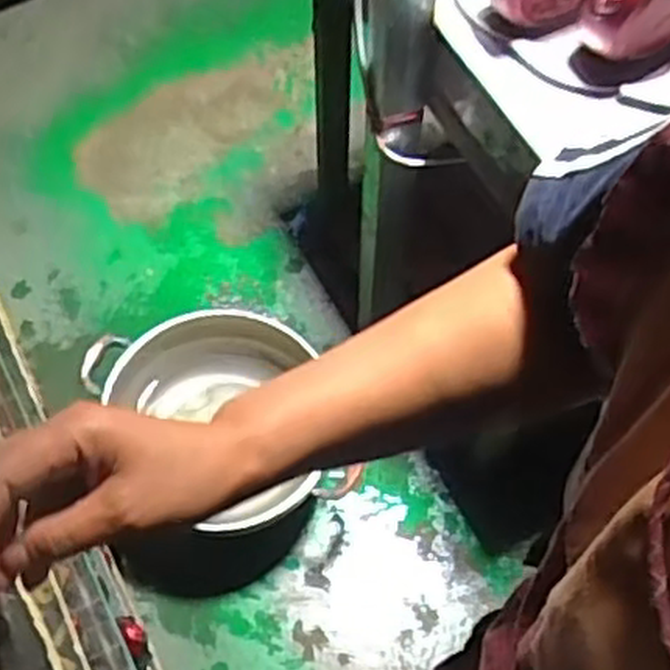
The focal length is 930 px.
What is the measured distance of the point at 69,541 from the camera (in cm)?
38.0

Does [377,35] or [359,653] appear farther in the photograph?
[359,653]

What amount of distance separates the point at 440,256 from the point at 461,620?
57.2 centimetres

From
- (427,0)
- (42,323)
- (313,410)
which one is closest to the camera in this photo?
(313,410)

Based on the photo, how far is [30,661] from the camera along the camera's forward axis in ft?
1.849

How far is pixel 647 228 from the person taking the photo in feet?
0.986

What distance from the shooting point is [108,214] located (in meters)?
1.590

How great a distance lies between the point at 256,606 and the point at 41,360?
540 millimetres

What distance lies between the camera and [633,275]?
1.025ft

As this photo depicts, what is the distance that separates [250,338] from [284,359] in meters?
0.063

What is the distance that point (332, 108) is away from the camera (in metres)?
1.395

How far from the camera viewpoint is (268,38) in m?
1.843

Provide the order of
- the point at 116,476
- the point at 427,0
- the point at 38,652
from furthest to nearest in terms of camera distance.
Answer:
the point at 427,0
the point at 38,652
the point at 116,476

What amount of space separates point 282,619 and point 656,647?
1126mm

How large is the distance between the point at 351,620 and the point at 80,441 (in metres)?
1.028

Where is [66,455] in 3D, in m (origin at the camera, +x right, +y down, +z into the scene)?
(-0.112, 0.051, 0.376)

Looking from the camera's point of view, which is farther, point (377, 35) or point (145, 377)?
point (145, 377)

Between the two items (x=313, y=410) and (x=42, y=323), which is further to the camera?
(x=42, y=323)

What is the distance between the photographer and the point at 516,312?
0.442 meters

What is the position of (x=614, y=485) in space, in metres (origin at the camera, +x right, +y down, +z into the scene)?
(0.094, 0.052, 0.323)

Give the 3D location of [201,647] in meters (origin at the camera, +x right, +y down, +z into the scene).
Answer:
(-0.188, 0.441, 1.273)

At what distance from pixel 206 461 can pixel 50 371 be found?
116.5cm

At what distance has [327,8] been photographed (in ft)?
4.005
